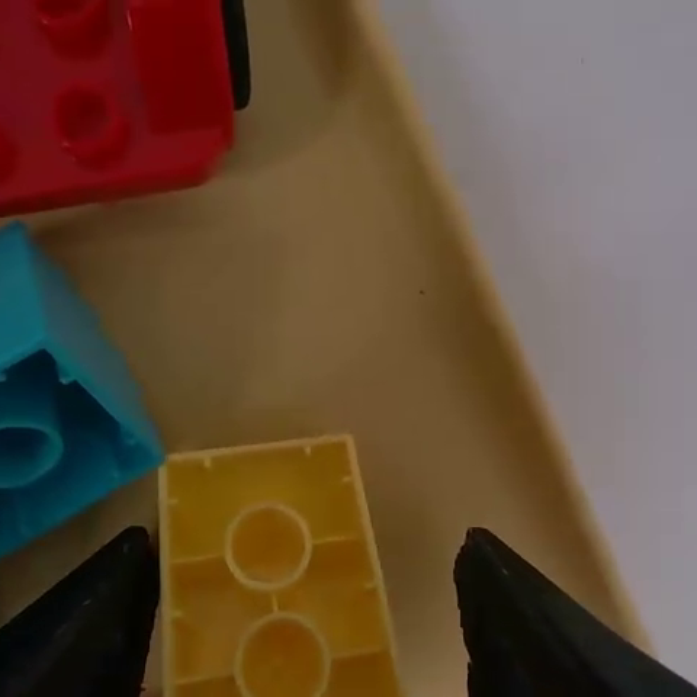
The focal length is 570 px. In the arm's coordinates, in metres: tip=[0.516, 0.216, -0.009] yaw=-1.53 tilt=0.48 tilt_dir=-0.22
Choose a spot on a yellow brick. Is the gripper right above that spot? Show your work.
Yellow brick: at (270, 540)
Where the gripper would land: (304, 559)
Error right in the image ≈ -0.007 m
Error up in the image ≈ 0.005 m
Image right, in the arm's axes = (cos(yaw), sin(yaw)) = (cos(-1.53), sin(-1.53)) = (0.041, -0.999)
Image up, in the arm's axes = (-sin(yaw), cos(yaw)) = (0.999, 0.041)
Move = error right × image right + error up × image up = -0.007 × (0.041, -0.999) + 0.005 × (0.999, 0.041) = (0.005, 0.007) m
New position = tip + move = (0.516, 0.216) + (0.005, 0.007) = (0.521, 0.223) m
Length of the move = √(0.005² + 0.007²) = 0.009 m
Lined up (within 0.02 m)? 0.009 < 0.02, so yes
